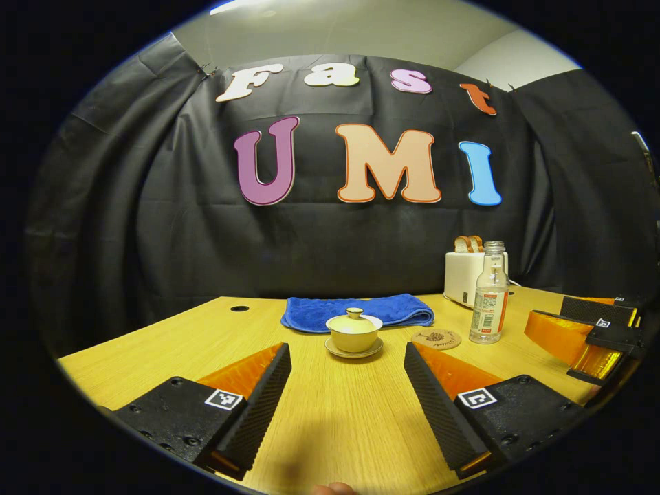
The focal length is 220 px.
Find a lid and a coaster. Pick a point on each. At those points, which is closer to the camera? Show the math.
Lid: pixel (348, 324), depth ≈ 29.2 cm
Coaster: pixel (440, 339), depth ≈ 32.6 cm
Depths: 29.2 < 32.6
Answer: lid
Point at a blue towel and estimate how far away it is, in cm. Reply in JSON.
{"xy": [400, 310], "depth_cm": 46.5}
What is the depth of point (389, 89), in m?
0.631
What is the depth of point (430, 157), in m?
0.643
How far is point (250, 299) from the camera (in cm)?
65.1
